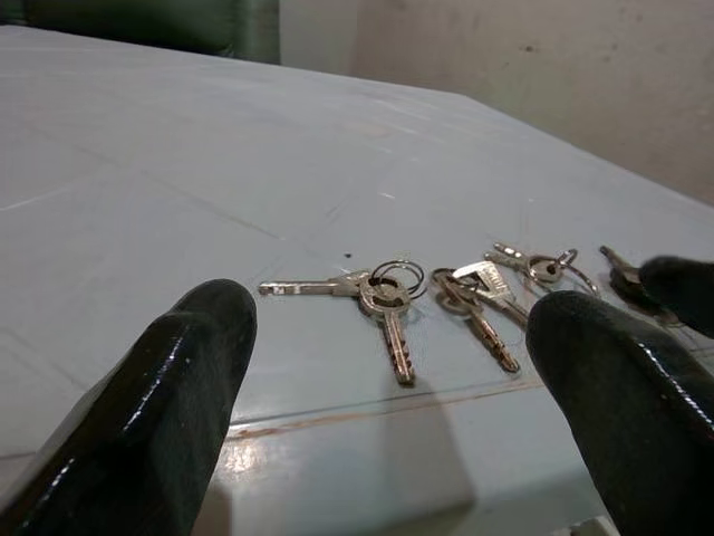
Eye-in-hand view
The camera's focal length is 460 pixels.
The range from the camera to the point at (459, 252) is 9.9 inches.
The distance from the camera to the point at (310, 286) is 7.2 inches.
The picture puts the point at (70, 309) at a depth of 5.8 inches.
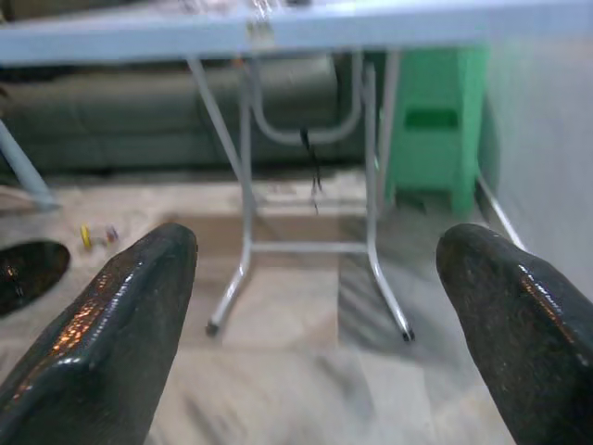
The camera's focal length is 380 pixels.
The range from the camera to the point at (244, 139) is 39.0 inches.
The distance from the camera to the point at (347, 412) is 31.5 inches.
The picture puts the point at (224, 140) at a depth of 37.0 inches.
